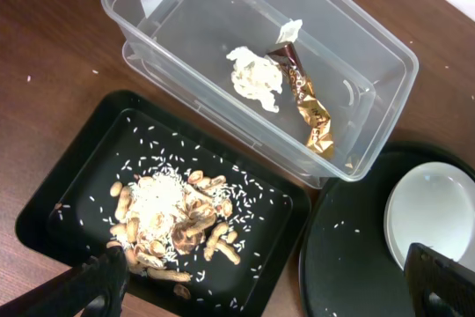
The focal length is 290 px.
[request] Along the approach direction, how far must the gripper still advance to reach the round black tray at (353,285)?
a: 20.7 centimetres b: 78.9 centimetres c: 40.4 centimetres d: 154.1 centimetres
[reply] a
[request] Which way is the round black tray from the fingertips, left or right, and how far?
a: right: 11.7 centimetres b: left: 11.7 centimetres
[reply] a
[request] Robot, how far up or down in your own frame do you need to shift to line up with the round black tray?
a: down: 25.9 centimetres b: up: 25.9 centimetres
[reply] a
